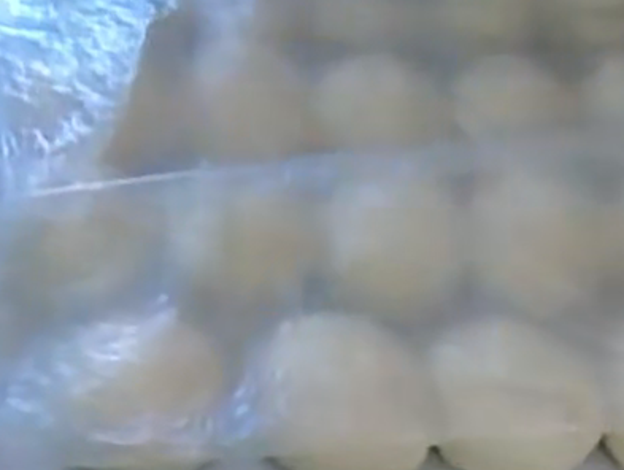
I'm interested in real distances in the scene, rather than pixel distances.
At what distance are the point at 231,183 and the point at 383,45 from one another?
18.9 cm

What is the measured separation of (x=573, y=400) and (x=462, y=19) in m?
0.28

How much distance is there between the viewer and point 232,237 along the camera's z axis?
0.58 meters

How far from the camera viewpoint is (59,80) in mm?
623

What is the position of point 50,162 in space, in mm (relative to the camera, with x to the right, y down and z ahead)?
(-151, -42, 589)

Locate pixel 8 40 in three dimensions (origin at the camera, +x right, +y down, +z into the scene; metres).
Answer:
(-0.194, -0.124, 0.652)

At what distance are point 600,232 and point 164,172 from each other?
258 mm

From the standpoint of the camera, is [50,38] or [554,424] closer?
[554,424]

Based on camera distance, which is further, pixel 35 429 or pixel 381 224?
pixel 381 224

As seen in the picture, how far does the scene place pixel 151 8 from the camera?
0.63 metres

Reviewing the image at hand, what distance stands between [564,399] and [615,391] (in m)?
0.03

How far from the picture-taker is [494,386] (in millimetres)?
578

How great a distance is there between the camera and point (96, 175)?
1.883 ft

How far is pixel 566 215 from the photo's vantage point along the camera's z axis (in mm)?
620

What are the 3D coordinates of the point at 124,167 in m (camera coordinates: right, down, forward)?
(-0.105, -0.038, 0.578)

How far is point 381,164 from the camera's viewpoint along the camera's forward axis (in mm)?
560

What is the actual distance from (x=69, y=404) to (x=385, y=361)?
0.569ft

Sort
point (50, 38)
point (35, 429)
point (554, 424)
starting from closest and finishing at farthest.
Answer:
point (35, 429) < point (554, 424) < point (50, 38)

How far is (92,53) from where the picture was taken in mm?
631

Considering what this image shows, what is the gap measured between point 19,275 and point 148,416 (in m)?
0.11

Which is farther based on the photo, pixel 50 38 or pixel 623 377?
pixel 50 38

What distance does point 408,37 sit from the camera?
700 mm

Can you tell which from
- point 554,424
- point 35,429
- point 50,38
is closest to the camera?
point 35,429
